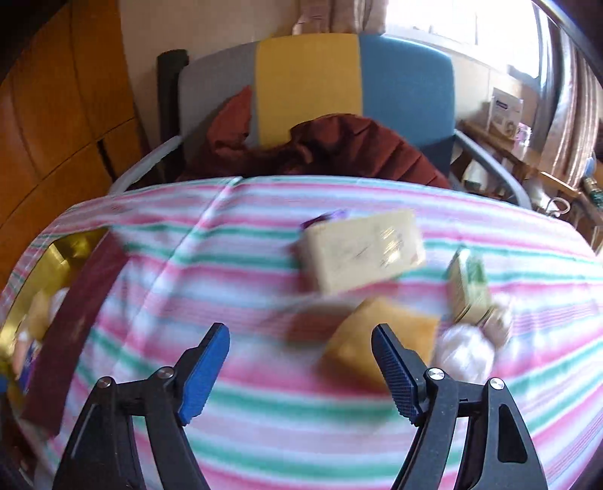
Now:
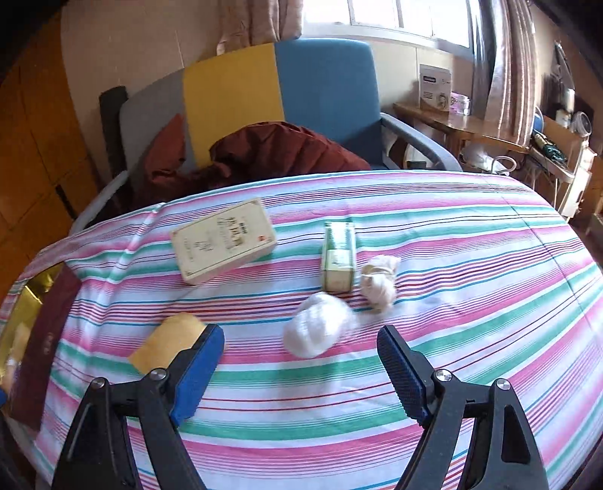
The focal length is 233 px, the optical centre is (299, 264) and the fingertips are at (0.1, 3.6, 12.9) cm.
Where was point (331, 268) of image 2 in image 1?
[475, 303]
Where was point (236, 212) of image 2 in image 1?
[391, 223]
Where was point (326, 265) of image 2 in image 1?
[470, 299]
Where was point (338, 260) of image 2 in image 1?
[478, 294]
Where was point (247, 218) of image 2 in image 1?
[402, 232]
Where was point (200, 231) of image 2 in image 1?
[352, 235]
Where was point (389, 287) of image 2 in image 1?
[510, 327]
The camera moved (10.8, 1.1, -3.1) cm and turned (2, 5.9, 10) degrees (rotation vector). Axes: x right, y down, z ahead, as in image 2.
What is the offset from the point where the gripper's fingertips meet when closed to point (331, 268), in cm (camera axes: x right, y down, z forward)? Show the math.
Same point in image 1: (475, 303)
Lens distortion: too large to triangulate
Depth ~ 19.7 cm
Right of the camera = (x - centre x) * depth / focal length = (331 - 299) * 19.7 / 233 = 2.7 cm
Down from the camera = (y - centre y) * depth / focal length = (268 - 264) * 19.7 / 233 = 0.3 cm
From the fingertips = (right, down, depth) - fingertips = (2.7, 0.3, 19.7) - (0.1, 3.6, 12.9) = (2.6, -3.3, 6.8) cm
Between the fingers? no
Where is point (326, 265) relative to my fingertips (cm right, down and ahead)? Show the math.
Same point in image 1: (470, 299)
Lens distortion: too large to triangulate
Depth ~ 20.1 cm
Right of the camera = (x - centre x) * depth / focal length = (326 - 299) * 20.1 / 233 = 2.3 cm
Down from the camera = (y - centre y) * depth / focal length = (265 - 264) * 20.1 / 233 = 0.1 cm
From the fingertips = (right, down, depth) - fingertips = (2.3, 0.1, 20.1) - (0.1, 3.6, 12.9) = (2.2, -3.5, 7.2) cm
Between the fingers? no
